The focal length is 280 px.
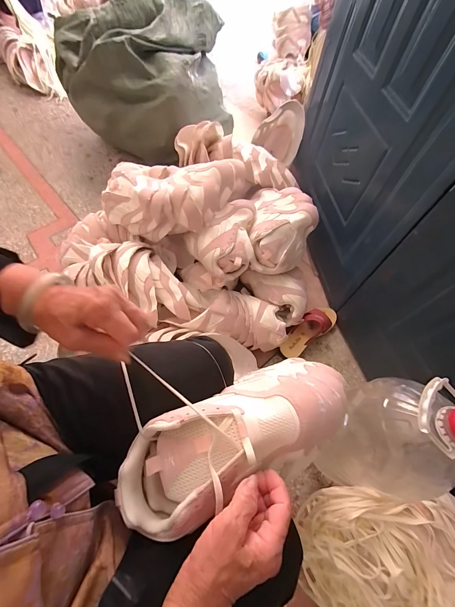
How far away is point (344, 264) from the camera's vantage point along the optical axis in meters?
0.78

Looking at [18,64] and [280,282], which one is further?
[18,64]

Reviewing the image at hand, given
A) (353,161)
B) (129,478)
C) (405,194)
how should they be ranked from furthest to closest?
(353,161), (405,194), (129,478)

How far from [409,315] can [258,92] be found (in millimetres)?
1282

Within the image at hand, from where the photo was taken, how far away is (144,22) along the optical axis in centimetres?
85.7

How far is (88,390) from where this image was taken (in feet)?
1.08

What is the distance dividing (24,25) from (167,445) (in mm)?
2136

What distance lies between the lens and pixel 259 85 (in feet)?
4.18

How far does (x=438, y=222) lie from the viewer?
49.4 cm

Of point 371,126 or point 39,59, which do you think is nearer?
point 371,126

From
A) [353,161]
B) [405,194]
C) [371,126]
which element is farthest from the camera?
[353,161]

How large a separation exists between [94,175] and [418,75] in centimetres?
113.9

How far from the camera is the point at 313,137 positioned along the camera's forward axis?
92.0 cm

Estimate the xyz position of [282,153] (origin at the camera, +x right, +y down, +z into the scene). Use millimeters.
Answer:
(201, -552, 1024)

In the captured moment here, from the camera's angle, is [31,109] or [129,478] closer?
[129,478]

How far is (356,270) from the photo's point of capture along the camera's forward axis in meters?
0.73

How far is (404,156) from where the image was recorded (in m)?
0.55

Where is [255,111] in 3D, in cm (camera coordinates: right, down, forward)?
(15.3, -102.9, 149.4)

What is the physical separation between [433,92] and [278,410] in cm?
58.4

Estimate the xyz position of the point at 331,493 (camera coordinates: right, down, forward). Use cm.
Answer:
(19.9, 36.4, 53.4)

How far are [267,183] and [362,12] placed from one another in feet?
1.34

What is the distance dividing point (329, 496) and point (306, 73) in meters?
1.47

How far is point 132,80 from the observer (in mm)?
856
